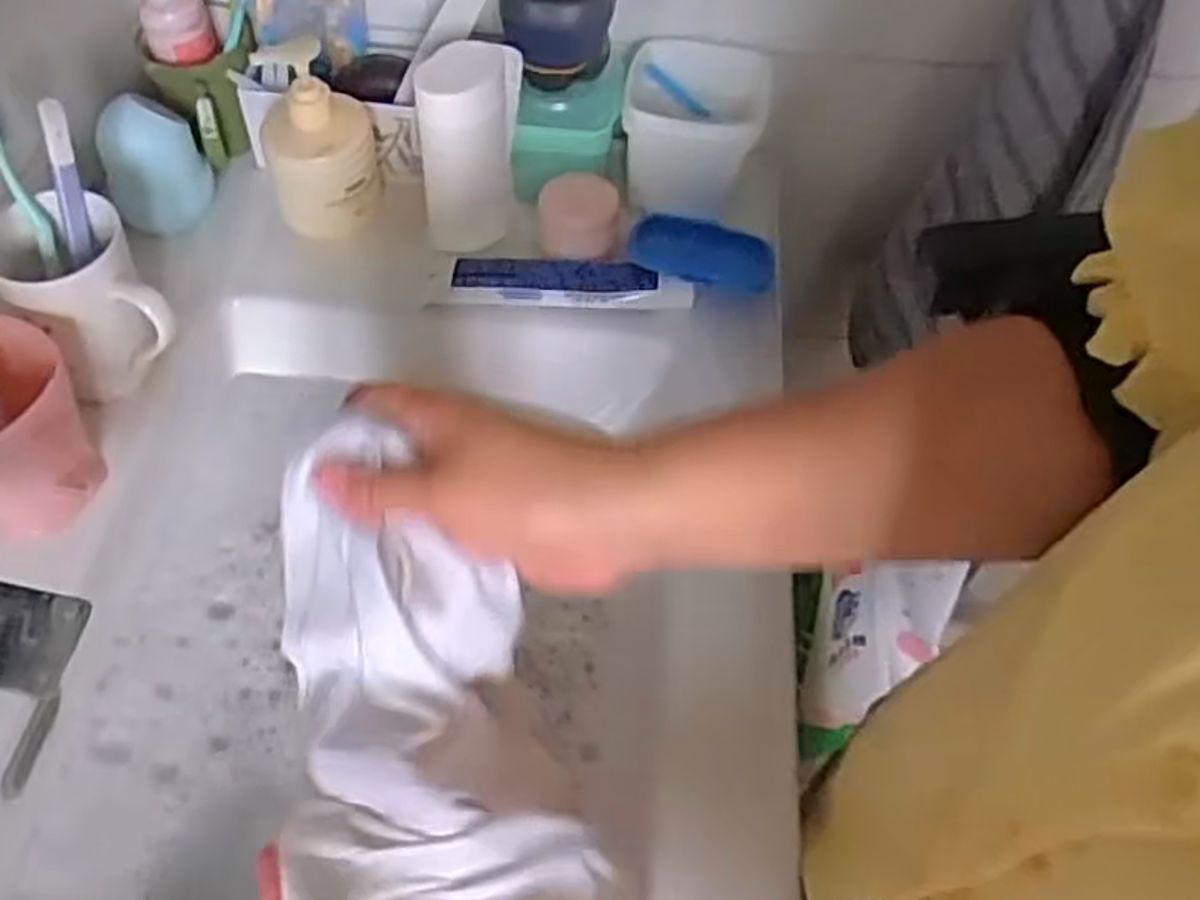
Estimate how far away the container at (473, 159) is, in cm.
65.9
